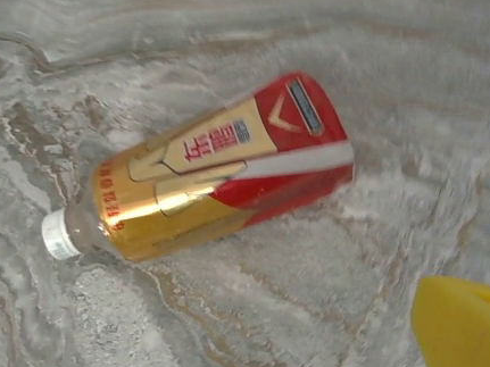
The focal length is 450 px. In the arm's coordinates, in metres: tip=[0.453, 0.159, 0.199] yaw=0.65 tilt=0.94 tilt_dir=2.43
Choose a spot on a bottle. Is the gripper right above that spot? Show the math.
Bottle: at (263, 156)
Going straight down, the gripper lands at: (282, 334)
Offset right in the picture ≈ 0.005 m (as if seen from straight overhead; perspective puts the point's pixel left of the landing spot)
Offset up in the picture ≈ 0.081 m
Picture right, in the arm's axes = (cos(yaw), sin(yaw)) = (cos(0.65), sin(0.65)) = (0.796, 0.605)
Picture up, in the arm's axes = (-sin(yaw), cos(yaw)) = (-0.605, 0.796)
Move = offset right · picture right + offset up · picture up = 0.005 · (0.796, 0.605) + 0.081 · (-0.605, 0.796) = (-0.045, 0.068) m
New position = tip + move = (0.453, 0.159) + (-0.045, 0.068) = (0.408, 0.227) m
Length of the move = √((-0.045)² + 0.068²) = 0.082 m
Lined up (within 0.02 m)? 0.082 ≥ 0.02, so no
